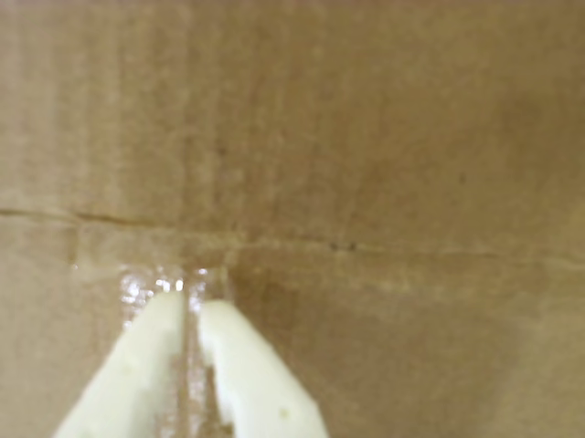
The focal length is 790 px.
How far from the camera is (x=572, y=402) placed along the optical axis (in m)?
0.09

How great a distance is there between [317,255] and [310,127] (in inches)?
0.55

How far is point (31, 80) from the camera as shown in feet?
0.26

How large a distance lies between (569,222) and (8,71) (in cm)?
6.1

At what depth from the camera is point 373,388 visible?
9.0 centimetres

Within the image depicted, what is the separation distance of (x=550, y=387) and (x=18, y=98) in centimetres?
6.6

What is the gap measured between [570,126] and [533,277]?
0.02m

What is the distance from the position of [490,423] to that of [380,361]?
0.050 ft

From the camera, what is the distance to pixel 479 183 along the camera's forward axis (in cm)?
8.5

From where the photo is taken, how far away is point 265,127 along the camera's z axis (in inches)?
3.21

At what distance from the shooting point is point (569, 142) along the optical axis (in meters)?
0.08

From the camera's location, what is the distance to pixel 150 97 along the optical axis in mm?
80

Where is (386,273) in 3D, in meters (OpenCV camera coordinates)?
(0.010, 0.007, 0.086)

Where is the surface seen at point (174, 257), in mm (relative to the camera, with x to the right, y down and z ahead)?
(-13, 5, 84)

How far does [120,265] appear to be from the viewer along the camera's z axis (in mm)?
83

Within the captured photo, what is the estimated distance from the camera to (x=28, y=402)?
8.7 centimetres

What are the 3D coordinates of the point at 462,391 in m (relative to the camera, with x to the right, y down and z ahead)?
(0.019, 0.021, 0.090)
